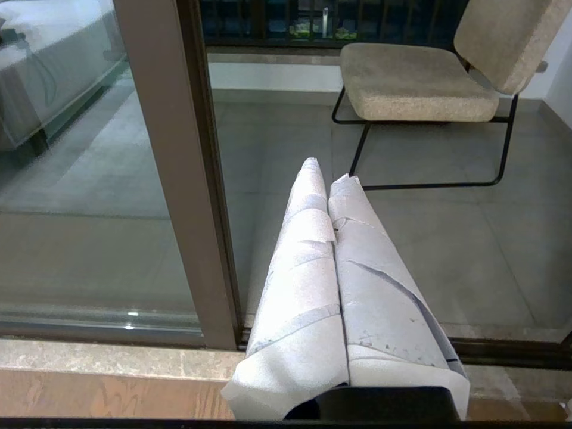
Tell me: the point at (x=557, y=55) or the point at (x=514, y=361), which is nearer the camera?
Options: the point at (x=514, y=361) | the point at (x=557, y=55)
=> the point at (x=514, y=361)
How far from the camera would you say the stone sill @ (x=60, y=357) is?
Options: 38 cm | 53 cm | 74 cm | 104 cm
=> 104 cm
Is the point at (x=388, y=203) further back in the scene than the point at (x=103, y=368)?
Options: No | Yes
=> Yes
